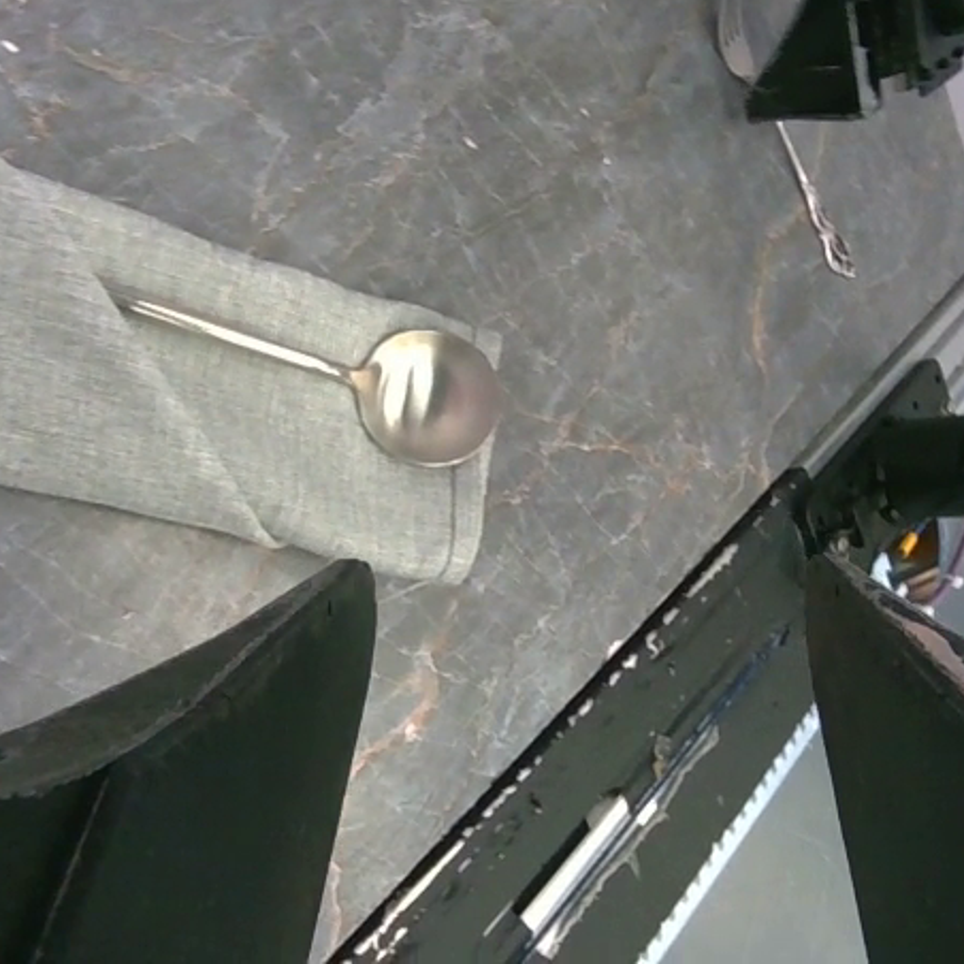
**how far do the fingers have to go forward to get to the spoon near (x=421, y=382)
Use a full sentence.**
The approach depth from the fingertips to the spoon near (x=421, y=382) is about 0.147 m.

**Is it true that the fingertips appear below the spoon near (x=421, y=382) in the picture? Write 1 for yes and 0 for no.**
1.

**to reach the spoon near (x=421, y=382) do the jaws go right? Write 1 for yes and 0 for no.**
0

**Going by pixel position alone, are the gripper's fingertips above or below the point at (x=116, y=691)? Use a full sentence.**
In the image, the gripper's fingertips are above the point at (x=116, y=691).

